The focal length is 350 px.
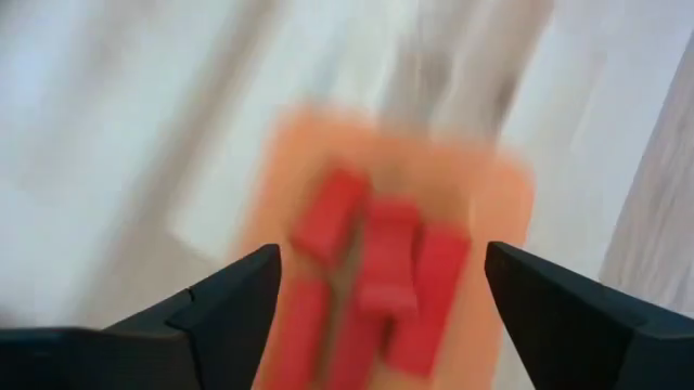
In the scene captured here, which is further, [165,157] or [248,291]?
[165,157]

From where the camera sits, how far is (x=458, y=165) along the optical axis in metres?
0.216

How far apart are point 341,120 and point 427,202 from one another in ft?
0.243

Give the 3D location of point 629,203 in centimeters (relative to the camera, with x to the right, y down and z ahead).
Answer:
(16.8, 0.3, 21.0)

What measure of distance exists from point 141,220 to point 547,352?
9.04 inches

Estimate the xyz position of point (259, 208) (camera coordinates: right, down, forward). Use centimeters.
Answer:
(-5.7, 0.6, 21.9)

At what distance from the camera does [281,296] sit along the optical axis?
0.660 feet

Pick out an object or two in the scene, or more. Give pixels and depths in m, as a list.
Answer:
- small red toy blocks [388, 273]: 0.191 m

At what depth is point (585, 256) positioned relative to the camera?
208mm

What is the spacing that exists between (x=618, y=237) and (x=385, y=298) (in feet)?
0.481

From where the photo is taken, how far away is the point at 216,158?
0.734 ft

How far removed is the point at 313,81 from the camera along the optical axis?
225 millimetres

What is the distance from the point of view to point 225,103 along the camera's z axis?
0.744 feet

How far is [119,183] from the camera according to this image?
225 mm

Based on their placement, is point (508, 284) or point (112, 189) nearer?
point (508, 284)

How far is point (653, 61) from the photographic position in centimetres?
21.6

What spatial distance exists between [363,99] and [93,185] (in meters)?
0.184

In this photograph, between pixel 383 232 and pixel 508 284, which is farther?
pixel 383 232
